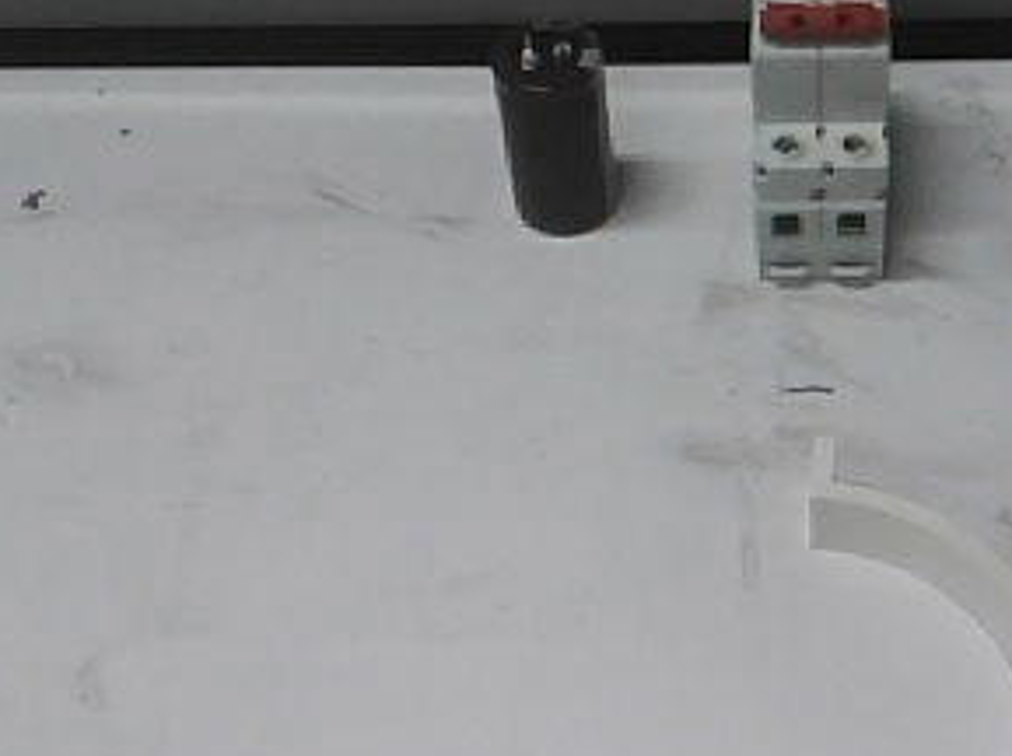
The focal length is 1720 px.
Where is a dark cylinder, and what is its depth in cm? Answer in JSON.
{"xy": [548, 68], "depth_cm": 45.6}
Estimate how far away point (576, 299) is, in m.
0.48
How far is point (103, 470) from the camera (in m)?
0.45
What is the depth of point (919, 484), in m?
0.44
